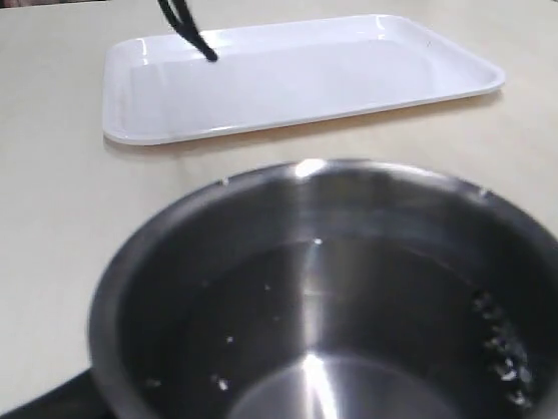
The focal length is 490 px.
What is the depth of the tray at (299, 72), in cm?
34.7
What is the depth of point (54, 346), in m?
0.17
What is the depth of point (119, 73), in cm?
36.6
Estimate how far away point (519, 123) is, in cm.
30.8
